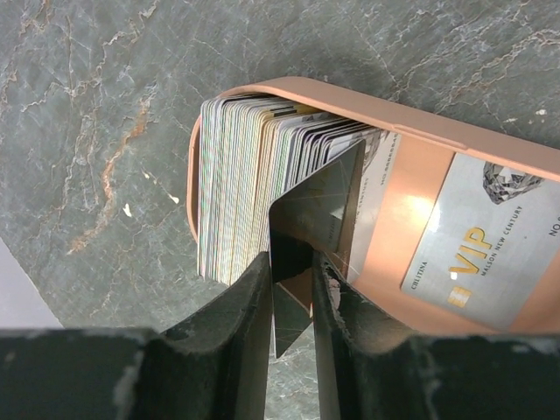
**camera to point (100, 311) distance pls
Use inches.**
13.7

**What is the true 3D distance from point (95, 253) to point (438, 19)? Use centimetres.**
29.1

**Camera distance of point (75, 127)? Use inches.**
10.2

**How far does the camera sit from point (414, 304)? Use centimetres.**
19.6

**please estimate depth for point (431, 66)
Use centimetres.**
15.3

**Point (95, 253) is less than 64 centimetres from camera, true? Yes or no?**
yes

